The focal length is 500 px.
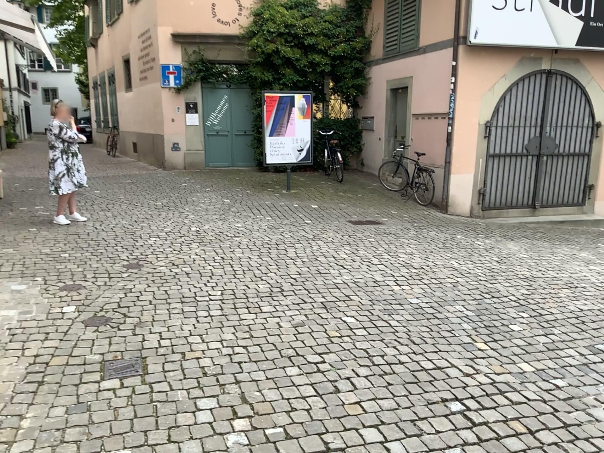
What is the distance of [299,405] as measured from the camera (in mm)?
2637

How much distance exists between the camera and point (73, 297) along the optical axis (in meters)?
4.06

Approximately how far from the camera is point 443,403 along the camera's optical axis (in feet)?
9.00

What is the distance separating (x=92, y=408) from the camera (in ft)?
8.30

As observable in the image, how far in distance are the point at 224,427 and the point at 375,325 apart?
1.69m

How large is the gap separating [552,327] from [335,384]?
213 centimetres

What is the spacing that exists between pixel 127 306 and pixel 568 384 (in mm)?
3129

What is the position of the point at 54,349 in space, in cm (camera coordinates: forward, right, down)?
(315, -153, 77)

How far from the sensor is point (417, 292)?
4648mm

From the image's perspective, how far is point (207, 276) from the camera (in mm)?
4785

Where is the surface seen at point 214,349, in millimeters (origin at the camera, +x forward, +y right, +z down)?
(3244, -532, 792)

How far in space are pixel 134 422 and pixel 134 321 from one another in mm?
1321

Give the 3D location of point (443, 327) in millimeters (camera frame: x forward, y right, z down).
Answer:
(3842, 1123, 775)

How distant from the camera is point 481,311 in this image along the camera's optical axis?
4.26m

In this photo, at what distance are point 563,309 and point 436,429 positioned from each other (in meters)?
2.57

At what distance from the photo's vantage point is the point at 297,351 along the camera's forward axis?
3273 mm

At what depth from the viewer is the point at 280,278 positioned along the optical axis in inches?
191
